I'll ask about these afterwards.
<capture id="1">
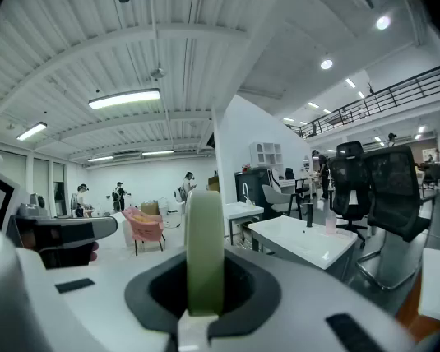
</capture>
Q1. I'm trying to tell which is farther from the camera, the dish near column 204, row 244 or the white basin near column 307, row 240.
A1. The white basin sits farther back.

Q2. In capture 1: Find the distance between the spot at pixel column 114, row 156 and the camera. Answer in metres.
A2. It's roughly 4.04 m from the lens.

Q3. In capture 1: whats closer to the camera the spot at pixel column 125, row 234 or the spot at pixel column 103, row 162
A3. The spot at pixel column 125, row 234 sits closer.

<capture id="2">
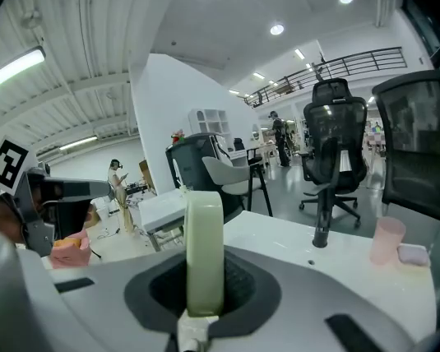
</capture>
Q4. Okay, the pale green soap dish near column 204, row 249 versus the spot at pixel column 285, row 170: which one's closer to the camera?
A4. Should be the pale green soap dish near column 204, row 249.

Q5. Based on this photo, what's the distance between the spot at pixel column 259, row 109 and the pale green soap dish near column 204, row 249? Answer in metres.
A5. roughly 7.10 m

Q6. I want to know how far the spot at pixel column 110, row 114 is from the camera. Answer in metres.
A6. Depth: 2.39 m.

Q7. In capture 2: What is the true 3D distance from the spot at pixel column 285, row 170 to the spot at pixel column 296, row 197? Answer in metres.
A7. Roughly 1.84 m in a straight line.

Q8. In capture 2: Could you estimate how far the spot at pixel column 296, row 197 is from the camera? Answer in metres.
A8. Depth: 1.60 m.

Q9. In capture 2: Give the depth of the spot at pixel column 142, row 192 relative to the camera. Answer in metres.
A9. The depth is 1.90 m.

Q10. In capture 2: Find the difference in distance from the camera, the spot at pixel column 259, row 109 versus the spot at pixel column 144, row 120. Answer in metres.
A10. I'd say 4.56 m.

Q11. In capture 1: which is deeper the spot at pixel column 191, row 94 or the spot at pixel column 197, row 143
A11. It's the spot at pixel column 197, row 143.

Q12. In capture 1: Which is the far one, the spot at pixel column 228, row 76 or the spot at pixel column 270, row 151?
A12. That would be the spot at pixel column 270, row 151.

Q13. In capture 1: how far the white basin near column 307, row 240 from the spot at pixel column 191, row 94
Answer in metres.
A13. About 2.73 m, straight-line.

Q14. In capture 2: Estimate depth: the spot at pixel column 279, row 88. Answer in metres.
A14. Depth: 5.13 m.

